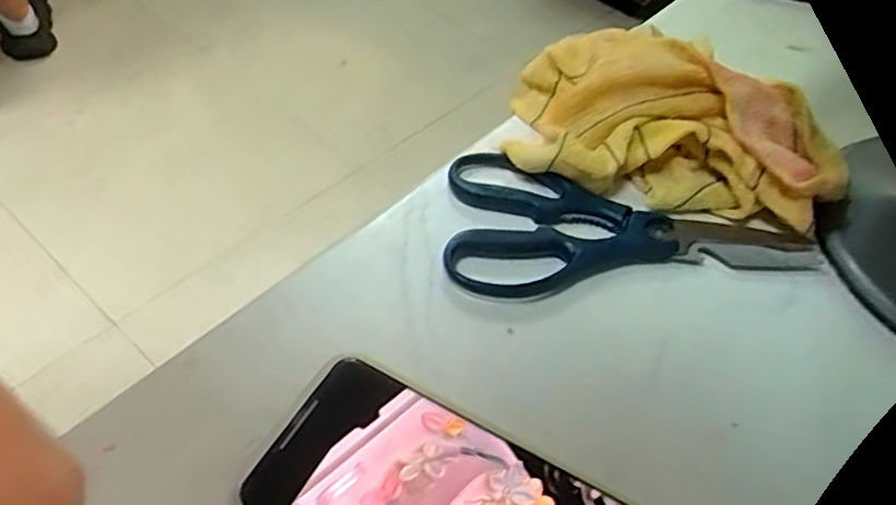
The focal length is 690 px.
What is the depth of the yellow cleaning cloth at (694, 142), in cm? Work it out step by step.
Opposite edges: (520, 80), (847, 174)
Real span ~ 18.1 cm
Span in the image = sqrt((847 - 520)**2 + (174 - 80)**2) = 340 px
Distance from the camera = focal length * real span / span in the image = 690 * 18.1 / 340 = 36.7 cm
